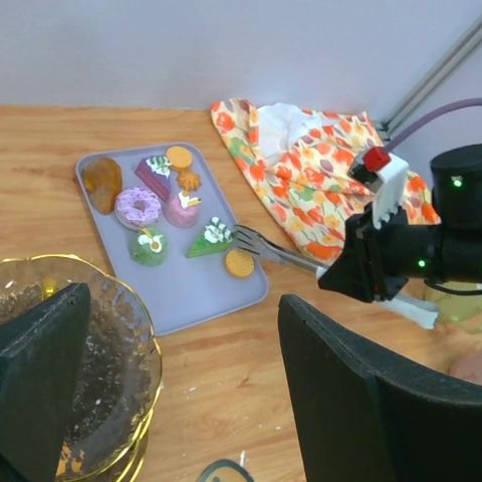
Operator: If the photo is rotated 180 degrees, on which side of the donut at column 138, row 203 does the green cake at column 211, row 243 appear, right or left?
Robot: left
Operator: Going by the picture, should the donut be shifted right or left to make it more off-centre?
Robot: left
